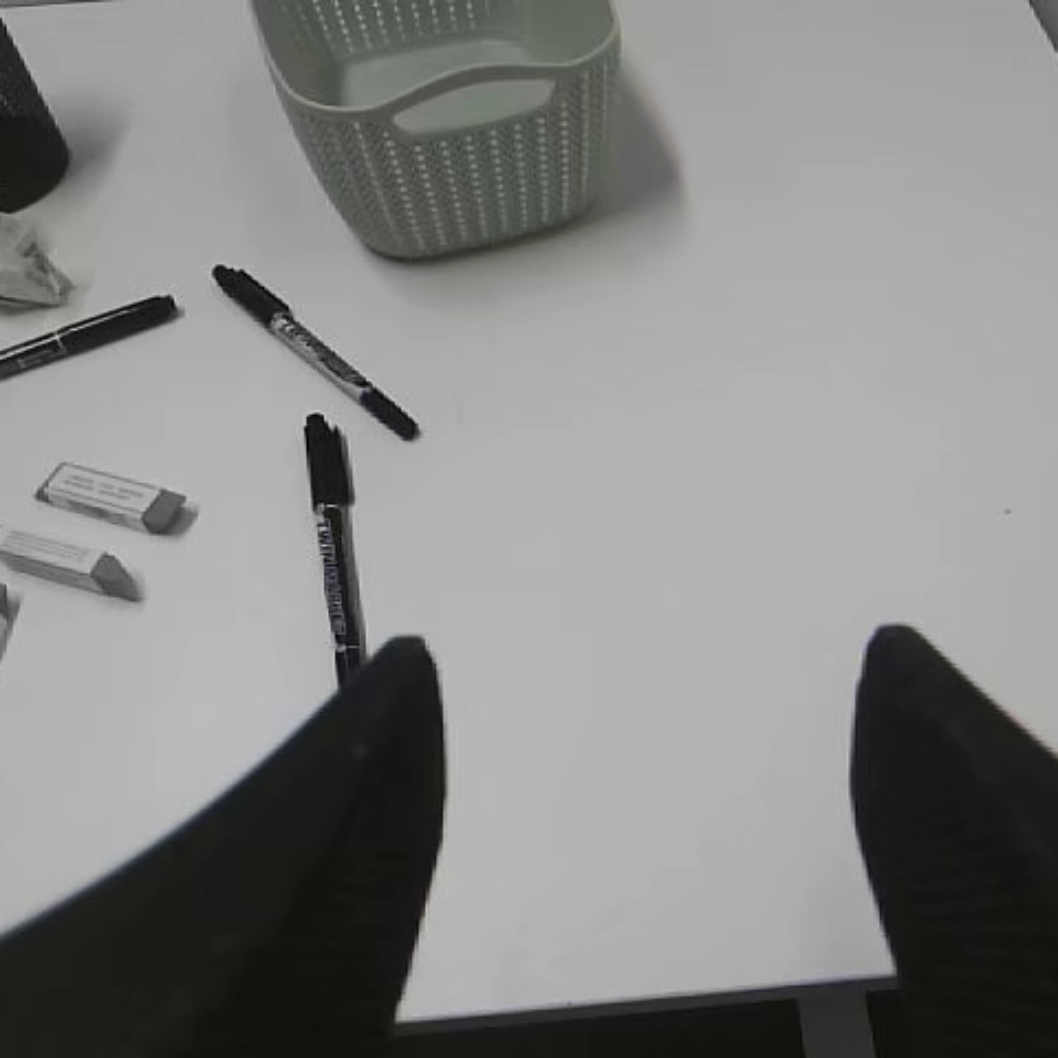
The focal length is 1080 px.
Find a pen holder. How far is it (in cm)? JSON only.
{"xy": [9, 144], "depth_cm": 52.8}
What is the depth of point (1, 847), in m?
0.349
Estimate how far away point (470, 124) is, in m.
0.450
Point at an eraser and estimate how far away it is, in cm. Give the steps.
Position in the image: (82, 490)
Endpoints: (47, 480), (178, 516)
Span in the image = √((178 - 47)² + (516 - 480)²) = 136 px
Physical span ≈ 5.6 cm
Distance from the camera = focal length × physical span / span in the image = 1080 × 5.6 / 136 = 44.5 cm
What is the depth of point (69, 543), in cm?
40.0
